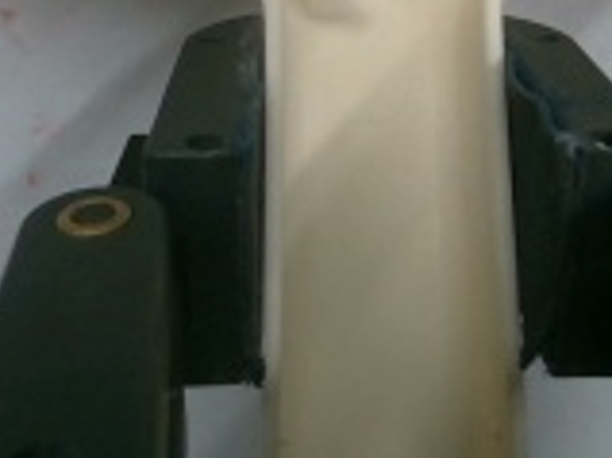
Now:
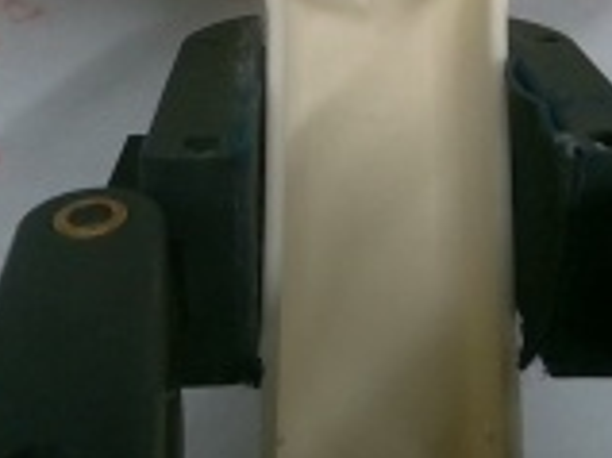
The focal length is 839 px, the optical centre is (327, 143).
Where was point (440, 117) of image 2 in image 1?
moved
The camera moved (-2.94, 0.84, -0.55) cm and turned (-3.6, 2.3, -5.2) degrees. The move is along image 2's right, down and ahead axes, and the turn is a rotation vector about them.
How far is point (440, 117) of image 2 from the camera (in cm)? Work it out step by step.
In image 1: it moved, so can't triangulate
Depth ≈ 9.2 cm
